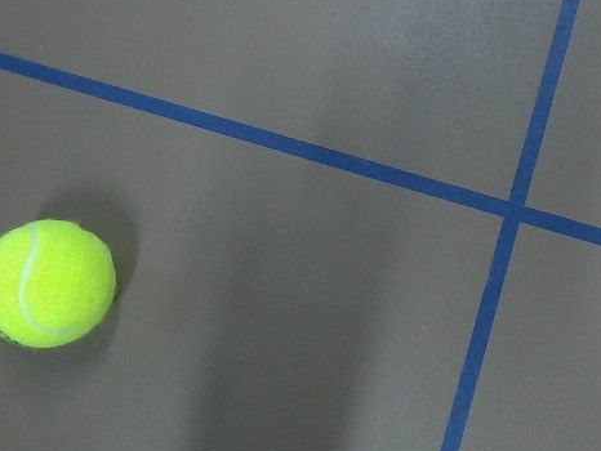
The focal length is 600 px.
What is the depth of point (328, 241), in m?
0.361
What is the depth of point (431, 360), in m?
0.350
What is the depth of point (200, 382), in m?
0.351
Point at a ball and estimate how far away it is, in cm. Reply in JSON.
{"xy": [44, 277], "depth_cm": 30.1}
